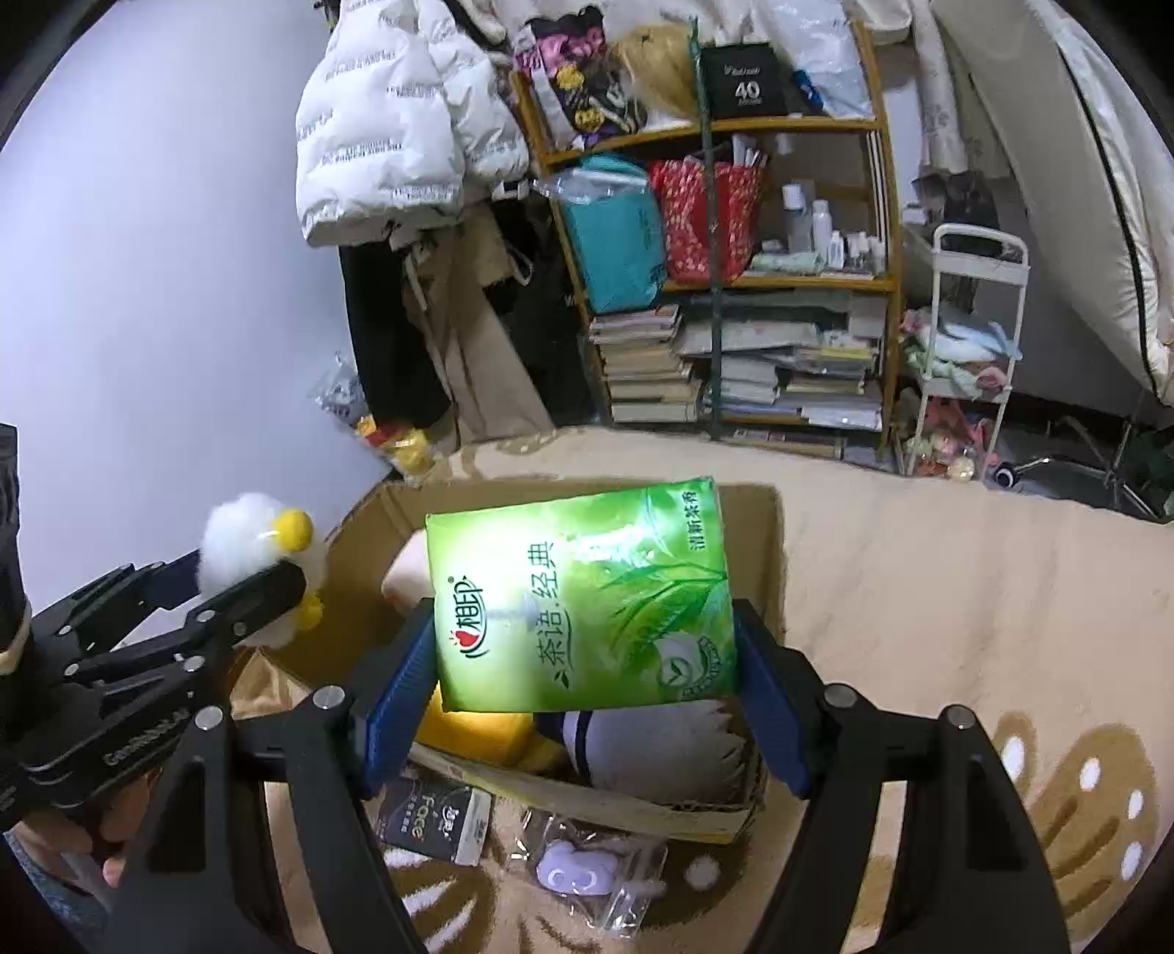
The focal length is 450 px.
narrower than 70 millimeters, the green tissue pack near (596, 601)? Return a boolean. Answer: True
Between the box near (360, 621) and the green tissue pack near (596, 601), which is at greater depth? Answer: The box.
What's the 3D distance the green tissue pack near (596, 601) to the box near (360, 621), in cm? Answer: Approximately 22.5 centimeters.
